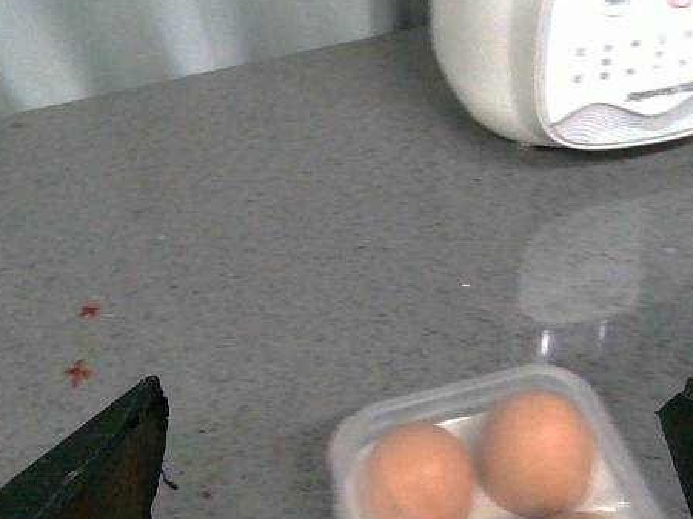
1. Which way should the end effector shift to line up with the egg seen at [535, 439], left or right?
Options: right | left
right
2. In the approach direction, what's the distance between the fingertips and the egg seen at [535, 439]?
Options: 10 cm | 7 cm | 5 cm
7 cm
